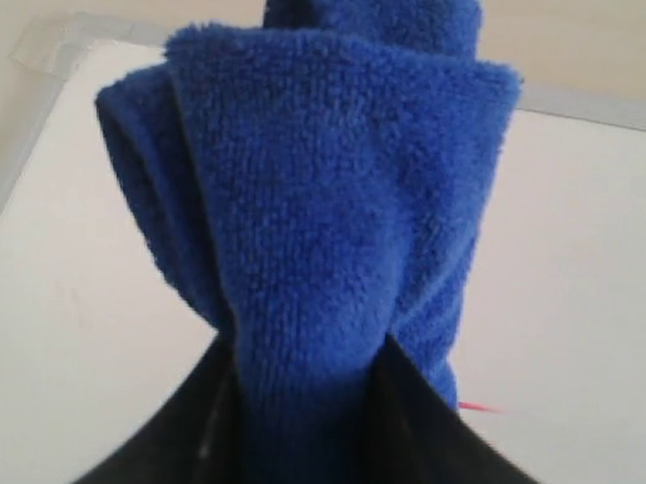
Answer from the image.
Tell me if the cloth near (320, 188) is beyond 20 centimetres from the camera. Don't guess: give "missing" if it isn't shown. -> no
What's the camera depth reading for the spot at pixel (580, 52)? Tell me briefly. -> I'd estimate 29.2 centimetres.
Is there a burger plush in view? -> no
Give the pixel coordinates of the board. Don't guess: give "missing" if it isn't shown. -> (58, 315)
